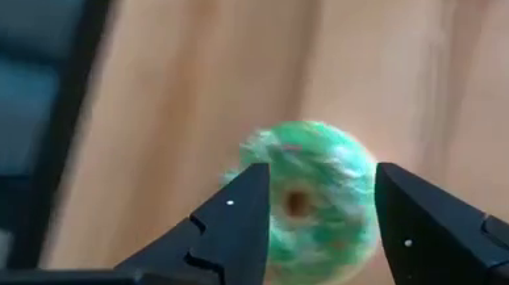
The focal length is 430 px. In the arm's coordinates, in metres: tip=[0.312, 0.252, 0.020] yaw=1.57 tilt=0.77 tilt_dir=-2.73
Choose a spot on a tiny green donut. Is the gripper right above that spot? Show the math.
Tiny green donut: pixel (305, 205)
Going straight down, the gripper lands at: (338, 185)
Gap right in the picture ≈ -0.011 m
Gap up in the picture ≈ -0.005 m
Picture right, in the arm's axes = (cos(yaw), sin(yaw)) = (cos(1.57), sin(1.57)) = (0.001, 1.000)
Picture up, in the arm's axes = (-sin(yaw), cos(yaw)) = (-1.000, 0.001)
Move = gap right × picture right + gap up × picture up = -0.011 × (0.001, 1.000) + (-0.005) × (-1.000, 0.001) = (0.005, -0.011) m
Target = tip + move = (0.312, 0.252) + (0.005, -0.011) = (0.317, 0.241) m
Length of the move = √(0.005² + (-0.011)²) = 0.012 m
Lined up (within 0.02 m)? 0.012 < 0.02, so yes
